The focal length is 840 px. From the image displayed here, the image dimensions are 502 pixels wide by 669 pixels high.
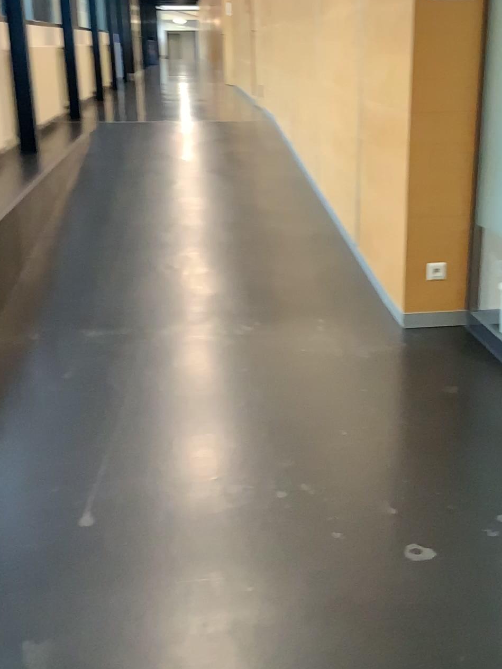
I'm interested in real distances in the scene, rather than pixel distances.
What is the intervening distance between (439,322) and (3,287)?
2310 millimetres

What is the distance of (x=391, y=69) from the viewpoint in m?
3.97

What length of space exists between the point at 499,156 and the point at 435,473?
5.97 feet

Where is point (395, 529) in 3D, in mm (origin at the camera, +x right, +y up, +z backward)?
(428, -572, -2497)

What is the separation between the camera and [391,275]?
419 cm

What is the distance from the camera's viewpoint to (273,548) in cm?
242

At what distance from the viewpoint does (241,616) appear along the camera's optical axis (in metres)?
2.14

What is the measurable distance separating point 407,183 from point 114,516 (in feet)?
7.06

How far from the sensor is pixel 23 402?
11.2 ft

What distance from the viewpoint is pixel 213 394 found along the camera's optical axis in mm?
3453

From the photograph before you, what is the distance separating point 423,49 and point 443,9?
193 mm

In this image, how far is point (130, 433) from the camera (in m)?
3.12

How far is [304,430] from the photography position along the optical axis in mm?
3139

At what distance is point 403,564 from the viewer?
2330mm

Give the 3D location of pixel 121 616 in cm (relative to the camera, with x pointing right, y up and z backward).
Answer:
(-32, -70, -216)

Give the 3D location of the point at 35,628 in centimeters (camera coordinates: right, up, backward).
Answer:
(-52, -71, -213)
